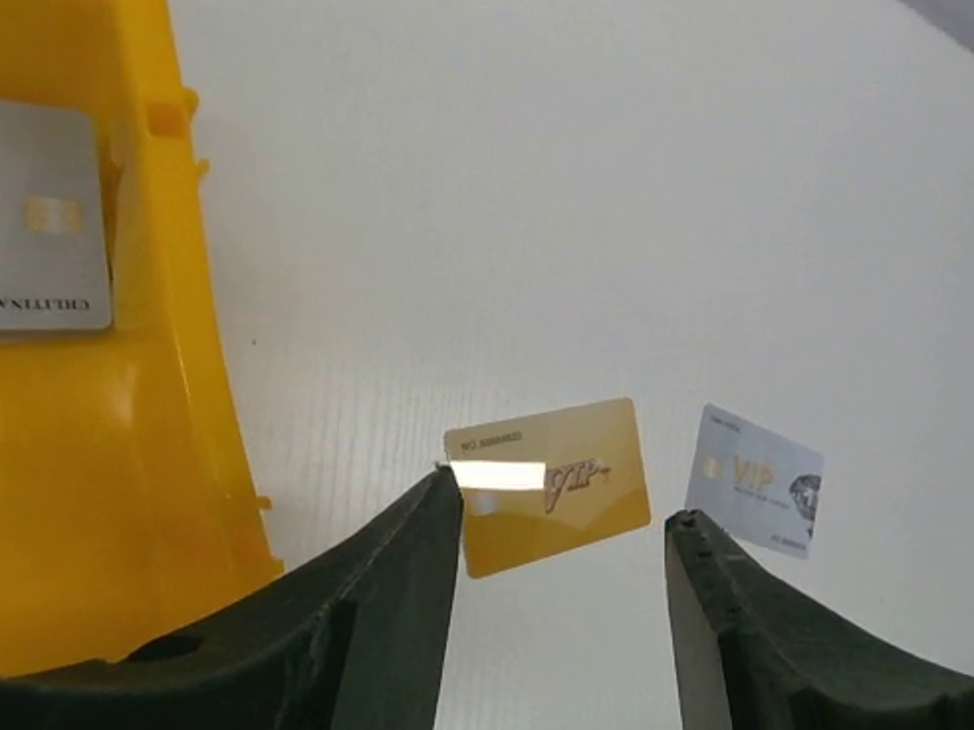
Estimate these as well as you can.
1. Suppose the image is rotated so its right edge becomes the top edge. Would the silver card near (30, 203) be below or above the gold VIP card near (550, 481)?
Below.
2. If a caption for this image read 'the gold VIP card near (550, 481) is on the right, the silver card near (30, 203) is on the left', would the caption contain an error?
No.
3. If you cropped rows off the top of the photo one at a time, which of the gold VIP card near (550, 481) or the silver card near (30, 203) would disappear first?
The silver card.
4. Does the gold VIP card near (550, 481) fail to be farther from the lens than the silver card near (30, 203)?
No.
